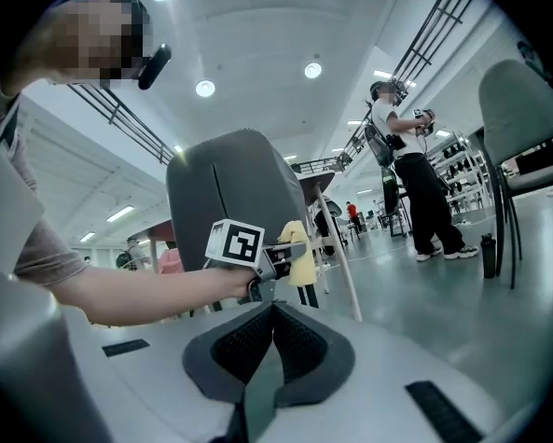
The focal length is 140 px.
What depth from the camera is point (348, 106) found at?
5456mm

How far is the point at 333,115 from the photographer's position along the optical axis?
5955mm

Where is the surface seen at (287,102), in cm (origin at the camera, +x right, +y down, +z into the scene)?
(51.2, -535.8, 532.0)

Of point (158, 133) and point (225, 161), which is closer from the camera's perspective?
point (225, 161)

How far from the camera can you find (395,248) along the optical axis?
1.77 meters

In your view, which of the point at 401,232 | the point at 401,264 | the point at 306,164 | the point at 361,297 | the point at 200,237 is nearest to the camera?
the point at 200,237

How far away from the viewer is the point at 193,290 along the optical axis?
19.9 centimetres

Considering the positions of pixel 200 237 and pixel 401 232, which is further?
pixel 401 232

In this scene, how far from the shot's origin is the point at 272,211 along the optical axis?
1.274ft

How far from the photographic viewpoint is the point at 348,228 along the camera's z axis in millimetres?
3957

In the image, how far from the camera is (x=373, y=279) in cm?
109.0

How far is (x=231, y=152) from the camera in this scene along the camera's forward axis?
1.242ft

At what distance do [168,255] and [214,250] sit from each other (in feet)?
8.05

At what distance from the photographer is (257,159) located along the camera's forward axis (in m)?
0.39

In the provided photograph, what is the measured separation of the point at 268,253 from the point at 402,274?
1.36m

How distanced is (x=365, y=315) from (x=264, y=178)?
89.4cm

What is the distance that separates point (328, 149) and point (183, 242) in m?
10.80

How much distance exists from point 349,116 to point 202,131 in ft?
24.16

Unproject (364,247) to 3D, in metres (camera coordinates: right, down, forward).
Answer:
(1.866, 0.536, 2.695)

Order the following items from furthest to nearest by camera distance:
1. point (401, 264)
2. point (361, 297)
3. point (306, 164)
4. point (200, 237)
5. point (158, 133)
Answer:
point (306, 164)
point (158, 133)
point (401, 264)
point (361, 297)
point (200, 237)

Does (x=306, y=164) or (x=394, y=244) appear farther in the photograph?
(x=306, y=164)

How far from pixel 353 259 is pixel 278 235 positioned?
2.10 m

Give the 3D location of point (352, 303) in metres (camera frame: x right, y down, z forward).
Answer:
(0.390, 0.411, 0.599)
